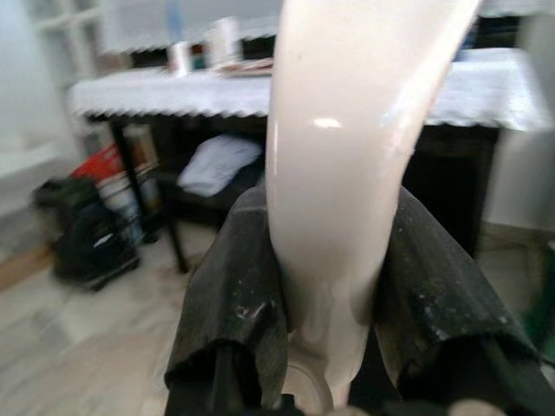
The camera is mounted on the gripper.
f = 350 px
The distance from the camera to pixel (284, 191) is 58 mm.
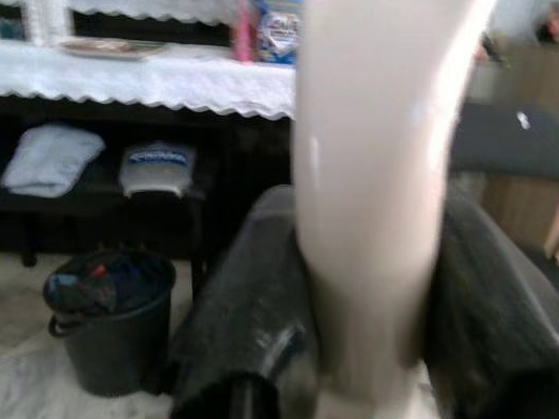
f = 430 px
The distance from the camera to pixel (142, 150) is 1067 mm.
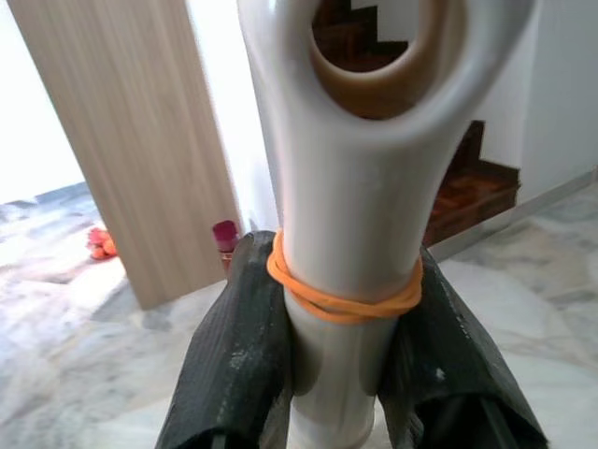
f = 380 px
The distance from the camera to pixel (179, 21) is 1108 mm.
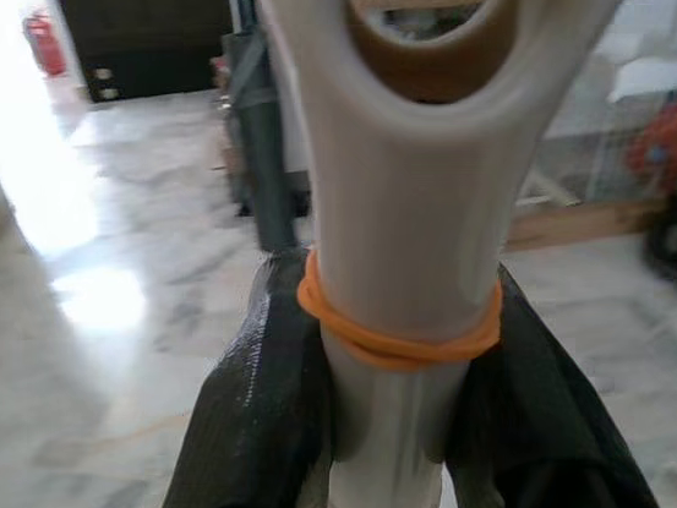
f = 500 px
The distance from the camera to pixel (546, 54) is 66 mm.
